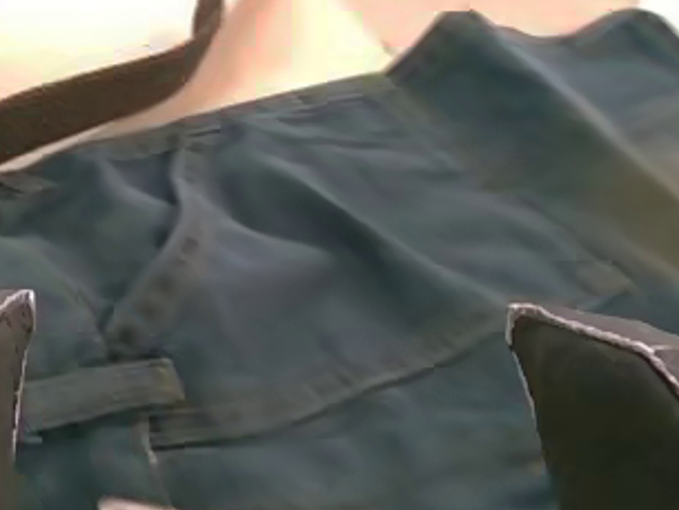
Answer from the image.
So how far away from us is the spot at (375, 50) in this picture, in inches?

17.9 in

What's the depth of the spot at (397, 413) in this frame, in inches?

10.6 in

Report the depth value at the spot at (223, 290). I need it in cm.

28.5 cm

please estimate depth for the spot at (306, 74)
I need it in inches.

16.6 in

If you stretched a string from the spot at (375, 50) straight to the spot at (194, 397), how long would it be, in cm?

26.1 cm

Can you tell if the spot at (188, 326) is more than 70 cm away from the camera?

No

